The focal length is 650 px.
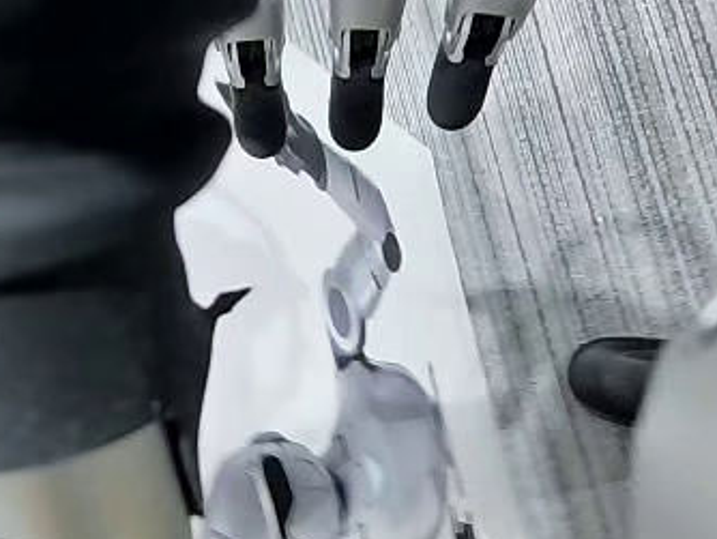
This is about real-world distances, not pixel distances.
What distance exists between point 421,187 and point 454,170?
3.8 cm

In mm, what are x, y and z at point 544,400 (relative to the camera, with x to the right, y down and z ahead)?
(169, 119, 617)

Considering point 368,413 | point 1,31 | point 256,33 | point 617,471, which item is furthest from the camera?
point 617,471

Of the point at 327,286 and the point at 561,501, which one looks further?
the point at 561,501

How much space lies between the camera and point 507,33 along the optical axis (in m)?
0.147

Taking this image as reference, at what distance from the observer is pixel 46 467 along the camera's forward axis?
0.065m

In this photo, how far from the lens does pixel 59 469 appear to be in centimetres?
6.6

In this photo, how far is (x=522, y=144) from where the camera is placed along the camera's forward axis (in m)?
0.642

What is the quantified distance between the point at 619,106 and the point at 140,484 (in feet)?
2.077

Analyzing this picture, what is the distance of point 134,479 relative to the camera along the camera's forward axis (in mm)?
72

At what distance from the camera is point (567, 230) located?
0.621 meters

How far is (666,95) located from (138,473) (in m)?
0.643

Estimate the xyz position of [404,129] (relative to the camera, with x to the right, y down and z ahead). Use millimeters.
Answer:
(48, -148, 683)

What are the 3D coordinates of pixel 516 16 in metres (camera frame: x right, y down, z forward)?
(0.033, -0.054, 0.139)

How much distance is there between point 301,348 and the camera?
1.127 feet

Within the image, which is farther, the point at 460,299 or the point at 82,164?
the point at 460,299

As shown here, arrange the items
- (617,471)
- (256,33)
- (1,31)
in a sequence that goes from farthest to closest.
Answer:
(617,471)
(256,33)
(1,31)

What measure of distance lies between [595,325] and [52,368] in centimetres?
59.8

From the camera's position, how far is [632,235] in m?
0.605

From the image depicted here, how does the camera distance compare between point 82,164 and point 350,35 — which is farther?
point 350,35

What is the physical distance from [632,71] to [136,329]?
64.5cm

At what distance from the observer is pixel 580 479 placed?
1.965ft
